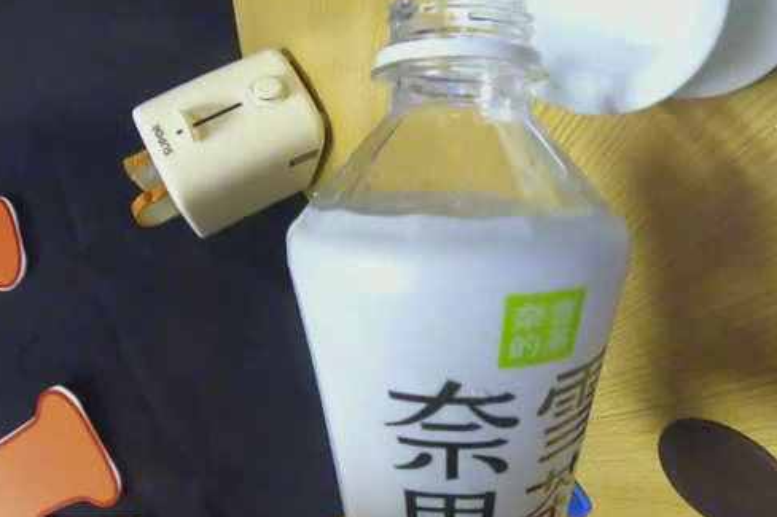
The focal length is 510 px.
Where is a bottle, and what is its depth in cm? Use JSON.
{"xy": [457, 244], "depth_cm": 6.8}
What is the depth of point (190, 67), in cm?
48.3
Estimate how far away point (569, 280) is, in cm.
7.1
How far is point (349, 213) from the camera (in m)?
0.07
